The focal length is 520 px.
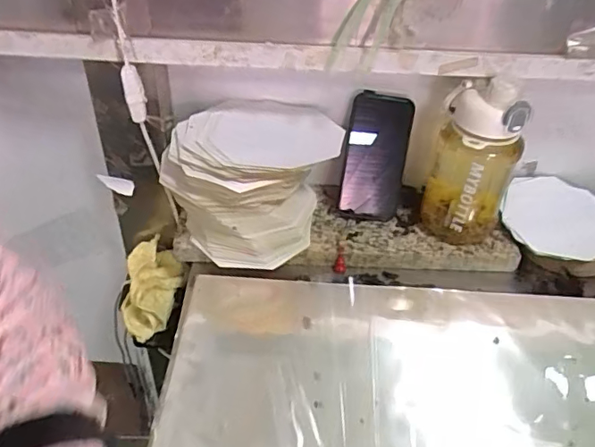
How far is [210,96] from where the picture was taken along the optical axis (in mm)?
630

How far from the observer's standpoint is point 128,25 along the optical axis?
50.3cm

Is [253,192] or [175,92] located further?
[175,92]

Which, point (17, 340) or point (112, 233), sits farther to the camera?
point (112, 233)

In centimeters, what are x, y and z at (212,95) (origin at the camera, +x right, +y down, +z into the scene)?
(-10.3, -15.4, 62.7)

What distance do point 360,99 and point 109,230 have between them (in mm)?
401

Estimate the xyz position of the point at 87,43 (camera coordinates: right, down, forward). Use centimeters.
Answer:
(-20.5, -17.6, 51.0)

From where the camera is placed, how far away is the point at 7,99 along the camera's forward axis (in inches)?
24.35

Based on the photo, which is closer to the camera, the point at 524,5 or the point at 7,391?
the point at 7,391

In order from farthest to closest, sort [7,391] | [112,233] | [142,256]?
[112,233] > [142,256] > [7,391]

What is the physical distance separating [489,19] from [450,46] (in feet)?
0.143

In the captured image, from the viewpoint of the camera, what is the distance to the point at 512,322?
54.4 cm

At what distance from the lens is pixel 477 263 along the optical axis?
0.617m

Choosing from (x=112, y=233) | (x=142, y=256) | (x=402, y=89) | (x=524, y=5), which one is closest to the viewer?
(x=524, y=5)

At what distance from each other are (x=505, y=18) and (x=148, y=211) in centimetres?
48.2

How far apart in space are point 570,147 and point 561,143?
0.015 m

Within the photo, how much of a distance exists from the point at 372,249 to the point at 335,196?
0.114m

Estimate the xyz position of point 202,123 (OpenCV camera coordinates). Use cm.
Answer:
(-10.8, -11.3, 59.1)

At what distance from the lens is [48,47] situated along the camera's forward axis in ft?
1.643

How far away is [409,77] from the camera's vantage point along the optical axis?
1.826 feet

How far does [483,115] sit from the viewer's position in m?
0.540

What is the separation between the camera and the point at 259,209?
0.553 metres

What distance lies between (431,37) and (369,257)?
0.250m
